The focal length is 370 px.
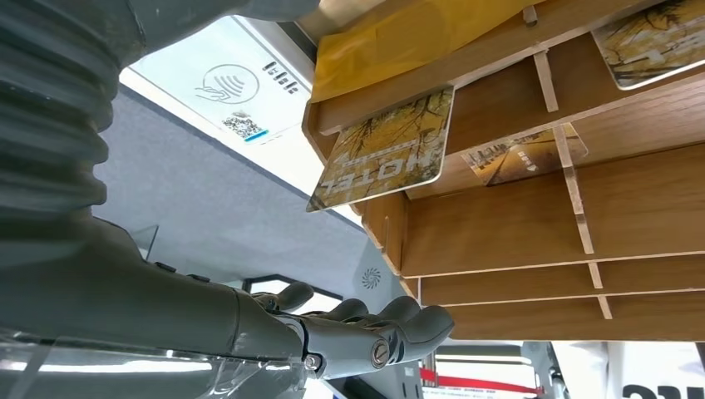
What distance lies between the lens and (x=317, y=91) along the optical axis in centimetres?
18.3

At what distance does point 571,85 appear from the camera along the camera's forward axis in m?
0.129

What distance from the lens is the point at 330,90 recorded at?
17.8 cm

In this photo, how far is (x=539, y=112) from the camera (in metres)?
0.134

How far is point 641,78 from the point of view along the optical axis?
0.082 meters
